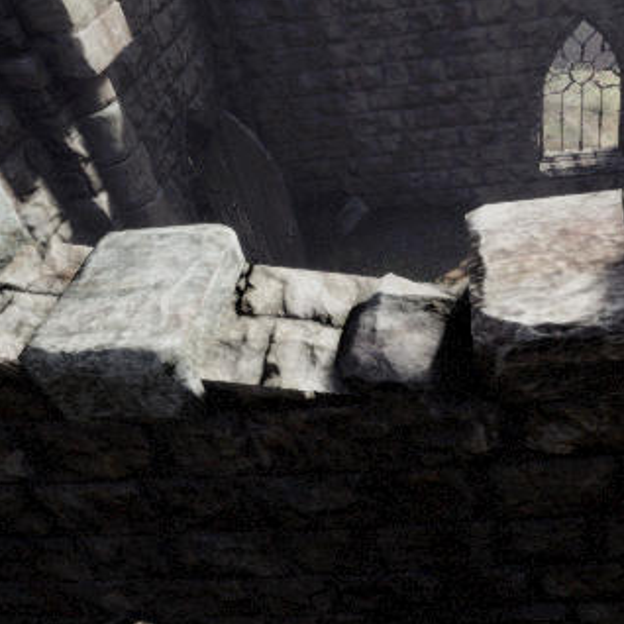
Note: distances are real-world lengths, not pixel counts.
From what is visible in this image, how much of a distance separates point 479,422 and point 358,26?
953 centimetres

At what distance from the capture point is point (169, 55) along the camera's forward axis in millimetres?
9534

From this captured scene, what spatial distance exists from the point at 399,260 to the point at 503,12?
4648 mm

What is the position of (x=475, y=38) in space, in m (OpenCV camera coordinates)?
(2.87, -4.80, 10.17)

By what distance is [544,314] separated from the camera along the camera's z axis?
88.4 inches

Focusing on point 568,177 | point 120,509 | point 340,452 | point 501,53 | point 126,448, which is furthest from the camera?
point 568,177

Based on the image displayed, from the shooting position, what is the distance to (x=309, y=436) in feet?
9.56

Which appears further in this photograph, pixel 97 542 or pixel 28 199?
pixel 28 199

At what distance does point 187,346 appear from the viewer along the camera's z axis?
105 inches

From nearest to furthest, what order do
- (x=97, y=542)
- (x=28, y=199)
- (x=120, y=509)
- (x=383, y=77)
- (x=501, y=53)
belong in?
1. (x=120, y=509)
2. (x=97, y=542)
3. (x=28, y=199)
4. (x=501, y=53)
5. (x=383, y=77)

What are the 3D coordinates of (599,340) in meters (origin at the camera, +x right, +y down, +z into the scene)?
(1.05, 0.10, 2.20)

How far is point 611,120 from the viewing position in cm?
1380

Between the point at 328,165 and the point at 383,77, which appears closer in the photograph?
the point at 383,77

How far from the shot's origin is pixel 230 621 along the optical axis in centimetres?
432

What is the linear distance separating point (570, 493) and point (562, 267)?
1.19m

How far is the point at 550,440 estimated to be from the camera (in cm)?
270

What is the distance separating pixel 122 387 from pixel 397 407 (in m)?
1.12

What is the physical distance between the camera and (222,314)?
9.82 feet

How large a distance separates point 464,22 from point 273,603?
30.8 ft

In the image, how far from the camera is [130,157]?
756 centimetres

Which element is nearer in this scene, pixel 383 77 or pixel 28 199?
pixel 28 199

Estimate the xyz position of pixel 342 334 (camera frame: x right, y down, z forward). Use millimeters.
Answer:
(152, 88, 2867)

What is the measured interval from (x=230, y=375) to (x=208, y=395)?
0.46 ft
